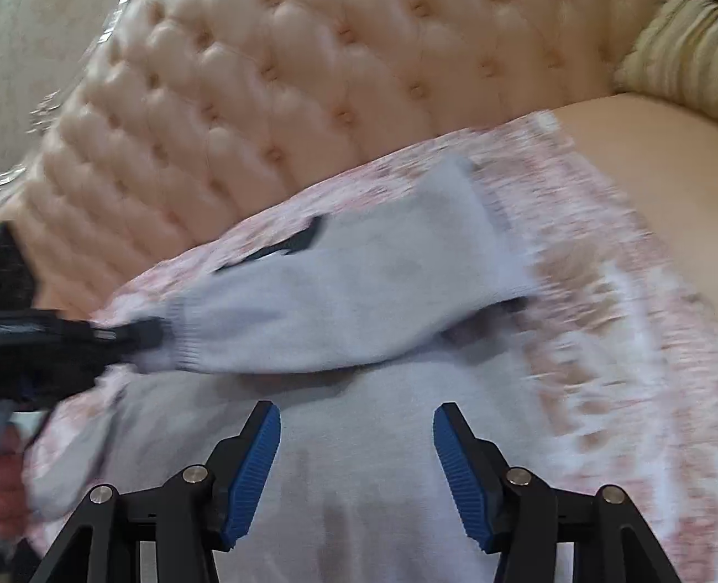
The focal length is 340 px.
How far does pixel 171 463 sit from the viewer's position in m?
0.194

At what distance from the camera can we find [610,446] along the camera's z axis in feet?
0.371

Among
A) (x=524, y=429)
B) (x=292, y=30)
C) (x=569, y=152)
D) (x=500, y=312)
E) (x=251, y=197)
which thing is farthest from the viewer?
(x=251, y=197)

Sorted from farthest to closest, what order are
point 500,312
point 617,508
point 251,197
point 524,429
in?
point 251,197, point 500,312, point 524,429, point 617,508

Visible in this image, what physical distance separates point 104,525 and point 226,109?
2.062ft

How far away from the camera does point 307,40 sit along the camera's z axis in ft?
1.457

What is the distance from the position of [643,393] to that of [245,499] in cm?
17.8

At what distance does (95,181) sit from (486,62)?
82.8 cm

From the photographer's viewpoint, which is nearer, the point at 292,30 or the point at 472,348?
the point at 472,348

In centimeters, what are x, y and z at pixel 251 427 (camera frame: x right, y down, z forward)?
(-3.1, 3.9, 8.8)

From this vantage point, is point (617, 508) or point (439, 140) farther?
point (439, 140)

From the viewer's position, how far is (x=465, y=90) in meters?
0.490

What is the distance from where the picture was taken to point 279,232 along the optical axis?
403 millimetres

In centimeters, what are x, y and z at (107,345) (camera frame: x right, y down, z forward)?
(-13.0, 2.5, 13.9)

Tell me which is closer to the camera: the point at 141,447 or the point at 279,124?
the point at 141,447

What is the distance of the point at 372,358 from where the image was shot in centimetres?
15.4

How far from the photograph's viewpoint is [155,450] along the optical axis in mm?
211

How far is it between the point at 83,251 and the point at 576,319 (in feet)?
3.282

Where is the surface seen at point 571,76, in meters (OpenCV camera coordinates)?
(0.385, -0.403, 0.439)

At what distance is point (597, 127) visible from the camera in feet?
1.121

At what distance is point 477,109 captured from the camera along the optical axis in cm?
50.8

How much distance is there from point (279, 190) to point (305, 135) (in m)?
0.119

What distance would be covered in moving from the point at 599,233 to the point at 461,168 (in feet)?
0.413
